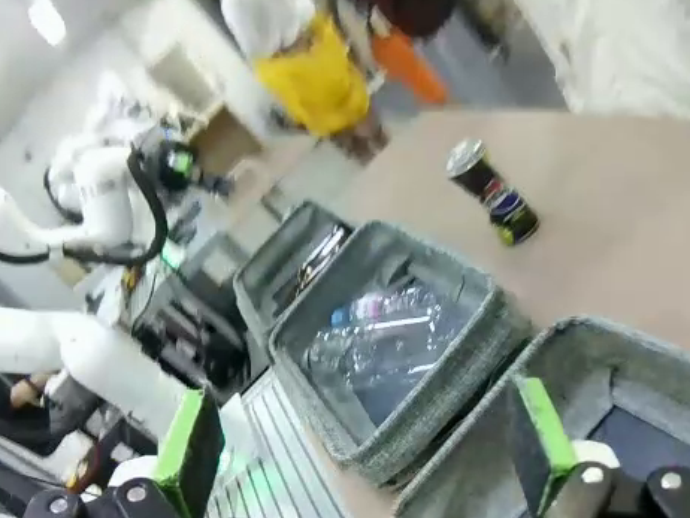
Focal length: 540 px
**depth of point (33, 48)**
3488 mm

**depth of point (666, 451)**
331 mm

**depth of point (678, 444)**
327 mm

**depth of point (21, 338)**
788 mm

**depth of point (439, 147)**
985 mm

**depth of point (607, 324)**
349 mm

